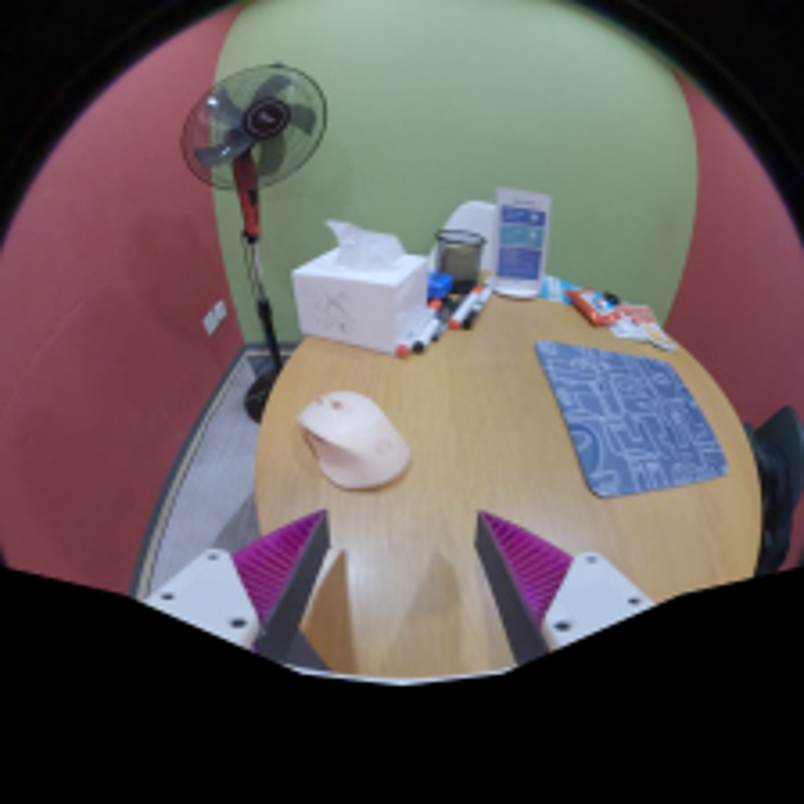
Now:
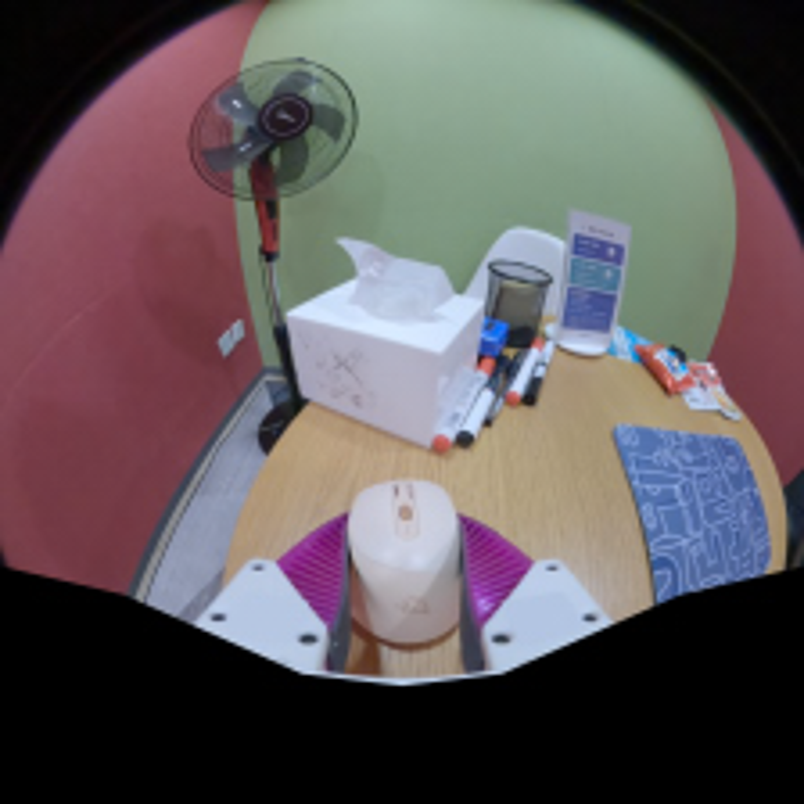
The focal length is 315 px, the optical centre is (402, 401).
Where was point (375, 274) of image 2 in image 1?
[352, 243]
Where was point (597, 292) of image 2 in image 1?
[524, 249]
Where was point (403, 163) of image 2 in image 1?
[368, 149]
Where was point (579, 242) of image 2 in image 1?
[506, 211]
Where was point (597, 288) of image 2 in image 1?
[524, 246]
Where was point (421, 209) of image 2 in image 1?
[385, 190]
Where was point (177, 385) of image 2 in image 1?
[170, 364]
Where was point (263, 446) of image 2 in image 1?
[251, 414]
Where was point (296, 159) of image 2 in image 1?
[274, 154]
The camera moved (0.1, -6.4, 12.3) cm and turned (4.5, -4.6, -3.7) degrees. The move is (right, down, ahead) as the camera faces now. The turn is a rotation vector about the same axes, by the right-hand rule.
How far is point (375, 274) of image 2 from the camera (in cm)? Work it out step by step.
Same point in image 1: (352, 243)
Lens distortion: too large to triangulate
Estimated depth ≈ 23.0 cm
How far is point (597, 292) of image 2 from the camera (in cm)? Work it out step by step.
Same point in image 1: (524, 249)
Lens distortion: too large to triangulate
Estimated depth ≈ 34.8 cm
